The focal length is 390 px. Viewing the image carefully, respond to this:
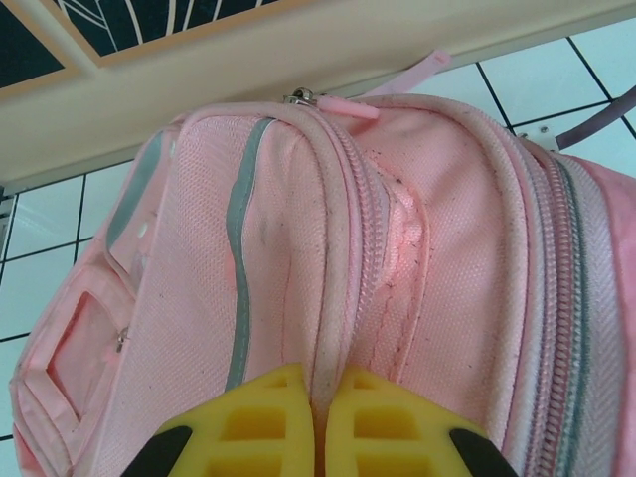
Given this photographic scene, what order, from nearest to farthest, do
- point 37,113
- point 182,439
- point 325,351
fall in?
point 182,439 → point 325,351 → point 37,113

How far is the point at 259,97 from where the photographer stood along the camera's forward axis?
18.83 inches

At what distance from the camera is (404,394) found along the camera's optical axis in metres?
0.075

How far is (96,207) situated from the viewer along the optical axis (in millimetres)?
477

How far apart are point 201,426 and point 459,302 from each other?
0.075 meters

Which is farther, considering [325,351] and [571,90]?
[571,90]

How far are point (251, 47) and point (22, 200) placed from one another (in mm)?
362

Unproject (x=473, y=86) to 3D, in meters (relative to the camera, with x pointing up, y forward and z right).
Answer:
(0.170, 0.432, 0.174)

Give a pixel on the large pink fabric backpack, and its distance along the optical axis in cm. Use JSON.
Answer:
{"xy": [437, 249], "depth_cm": 11.3}

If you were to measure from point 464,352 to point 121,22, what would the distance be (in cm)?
43.6

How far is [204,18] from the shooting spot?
0.391m

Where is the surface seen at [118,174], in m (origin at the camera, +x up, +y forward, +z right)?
(0.083, 0.491, -0.248)

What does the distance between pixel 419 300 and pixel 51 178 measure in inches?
22.27

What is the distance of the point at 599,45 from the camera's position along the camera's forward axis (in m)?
0.420

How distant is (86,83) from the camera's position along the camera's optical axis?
433 mm

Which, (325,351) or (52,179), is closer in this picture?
(325,351)

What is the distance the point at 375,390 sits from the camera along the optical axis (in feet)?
0.253

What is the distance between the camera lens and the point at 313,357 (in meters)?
0.081
